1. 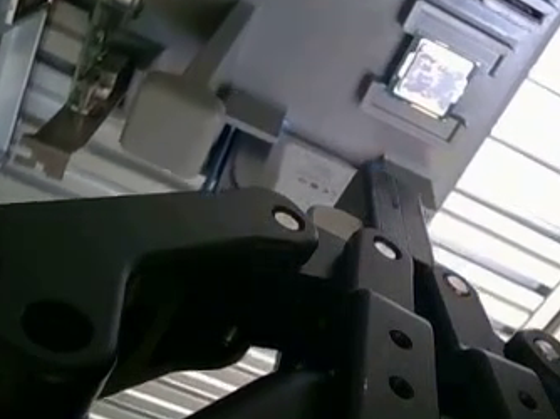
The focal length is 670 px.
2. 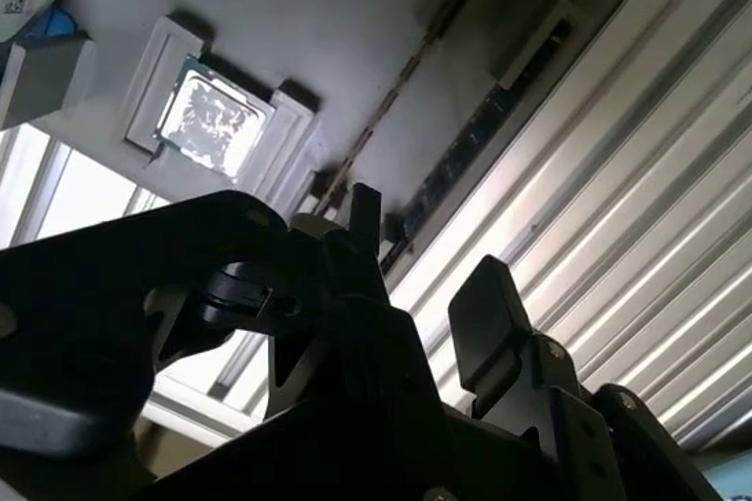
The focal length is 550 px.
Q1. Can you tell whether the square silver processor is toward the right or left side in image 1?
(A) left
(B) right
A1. B

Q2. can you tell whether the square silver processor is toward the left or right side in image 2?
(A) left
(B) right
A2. A

